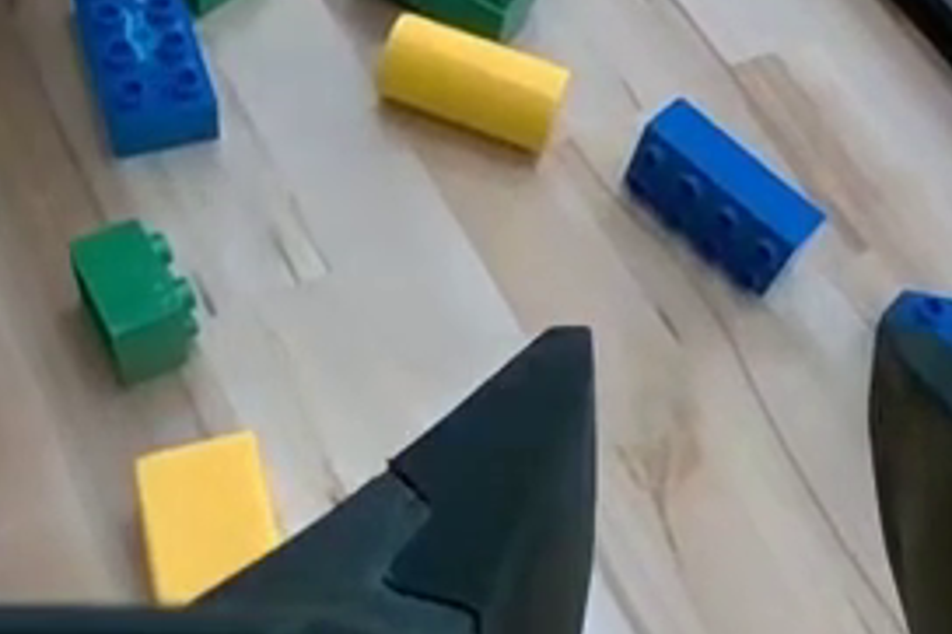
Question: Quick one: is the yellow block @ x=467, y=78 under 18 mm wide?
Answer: no

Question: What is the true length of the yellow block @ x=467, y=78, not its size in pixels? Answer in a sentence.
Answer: The actual length of the yellow block @ x=467, y=78 is close to 59 mm.

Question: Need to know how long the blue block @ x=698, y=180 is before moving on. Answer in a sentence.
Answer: The object referred to as the blue block @ x=698, y=180 is roughly 63 mm long.

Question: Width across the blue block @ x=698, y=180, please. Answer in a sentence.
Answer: The breadth of the blue block @ x=698, y=180 is about 36 mm.

